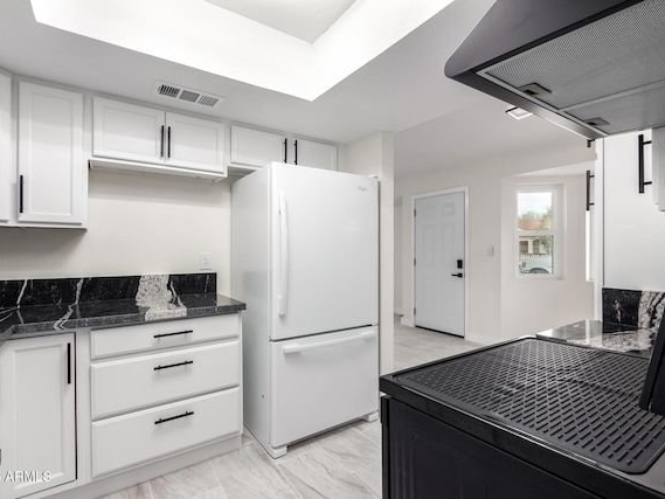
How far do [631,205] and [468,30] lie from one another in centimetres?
109

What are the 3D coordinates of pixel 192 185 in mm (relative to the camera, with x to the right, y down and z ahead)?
(-1016, -468, 2622)

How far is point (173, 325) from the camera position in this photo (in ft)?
6.40

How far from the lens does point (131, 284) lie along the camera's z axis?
2.38 m

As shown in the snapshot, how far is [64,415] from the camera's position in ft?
5.59

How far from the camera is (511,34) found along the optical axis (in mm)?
613

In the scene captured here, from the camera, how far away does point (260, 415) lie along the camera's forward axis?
7.47ft

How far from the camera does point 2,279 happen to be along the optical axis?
2.06 meters

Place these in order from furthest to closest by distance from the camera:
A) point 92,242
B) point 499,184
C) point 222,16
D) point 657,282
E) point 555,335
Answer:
point 499,184 > point 92,242 > point 222,16 > point 657,282 > point 555,335

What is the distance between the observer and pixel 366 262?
2494 mm

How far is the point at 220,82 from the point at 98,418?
183 cm

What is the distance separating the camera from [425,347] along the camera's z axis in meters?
4.41

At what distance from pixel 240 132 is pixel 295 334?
4.75 ft

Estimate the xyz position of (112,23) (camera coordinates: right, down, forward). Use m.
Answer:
(-0.99, -1.02, 1.63)

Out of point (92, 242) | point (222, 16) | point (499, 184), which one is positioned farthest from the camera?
point (499, 184)

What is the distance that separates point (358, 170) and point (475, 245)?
254 centimetres

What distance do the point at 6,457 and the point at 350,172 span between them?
103 inches

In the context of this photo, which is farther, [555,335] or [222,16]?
[222,16]

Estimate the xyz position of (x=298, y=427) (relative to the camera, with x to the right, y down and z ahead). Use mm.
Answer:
(-207, 1099, 2216)

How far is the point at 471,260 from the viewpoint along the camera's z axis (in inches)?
187

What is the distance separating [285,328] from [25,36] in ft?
6.05
